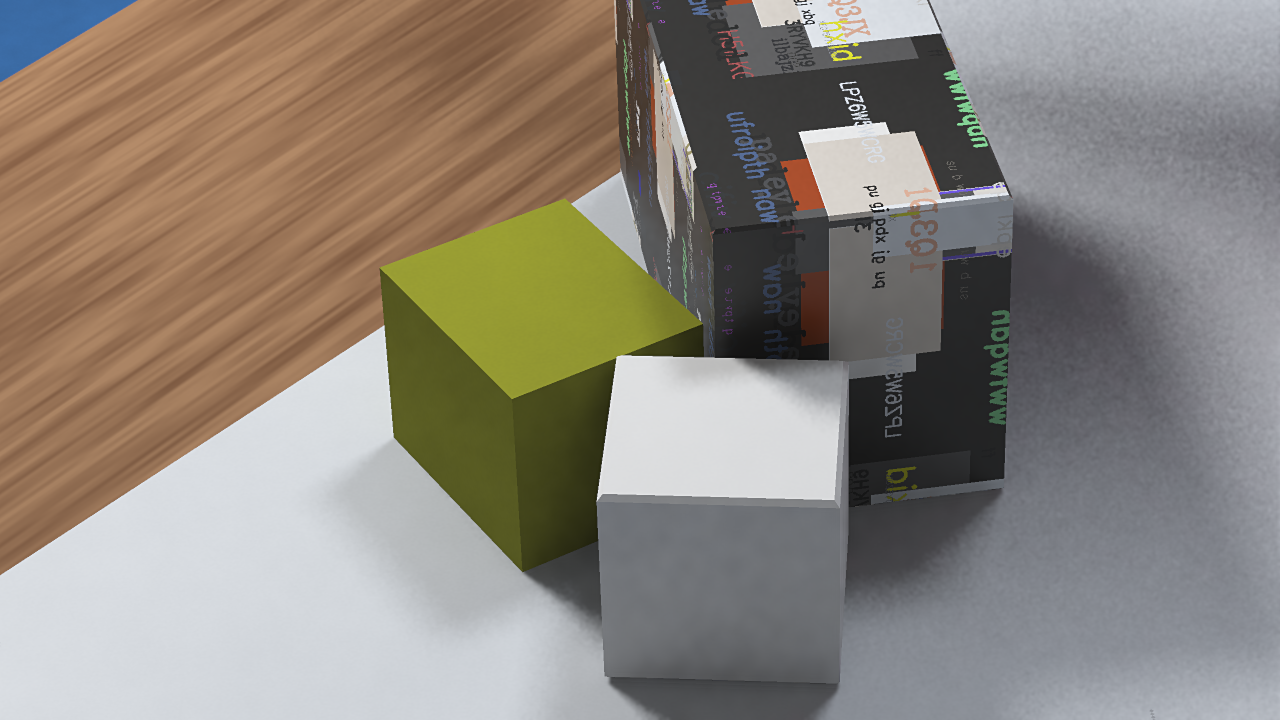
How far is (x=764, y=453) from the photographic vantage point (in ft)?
2.609

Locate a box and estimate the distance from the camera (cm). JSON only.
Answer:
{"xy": [830, 215], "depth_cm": 81.1}

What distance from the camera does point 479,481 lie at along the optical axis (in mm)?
846

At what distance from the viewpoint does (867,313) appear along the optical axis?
0.826 meters

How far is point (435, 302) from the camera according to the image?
84.3 cm

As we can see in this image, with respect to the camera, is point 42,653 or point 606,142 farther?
point 606,142

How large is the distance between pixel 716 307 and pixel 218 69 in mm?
236

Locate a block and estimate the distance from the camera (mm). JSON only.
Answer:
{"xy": [521, 369], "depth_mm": 823}

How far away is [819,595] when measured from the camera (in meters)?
0.796

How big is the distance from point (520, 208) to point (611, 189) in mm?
22

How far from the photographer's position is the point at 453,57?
1011 mm

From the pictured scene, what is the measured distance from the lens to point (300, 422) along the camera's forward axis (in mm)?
887

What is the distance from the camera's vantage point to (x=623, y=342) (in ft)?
2.722

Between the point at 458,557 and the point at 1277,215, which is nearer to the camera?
the point at 458,557

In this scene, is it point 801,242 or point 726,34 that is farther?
point 726,34

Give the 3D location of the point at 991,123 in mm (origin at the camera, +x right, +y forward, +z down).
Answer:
(86, 975, -58)

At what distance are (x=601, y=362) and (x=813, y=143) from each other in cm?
6.4

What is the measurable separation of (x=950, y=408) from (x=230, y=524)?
6.18 inches

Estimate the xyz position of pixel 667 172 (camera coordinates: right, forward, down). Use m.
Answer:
(0.006, 0.869, -0.041)
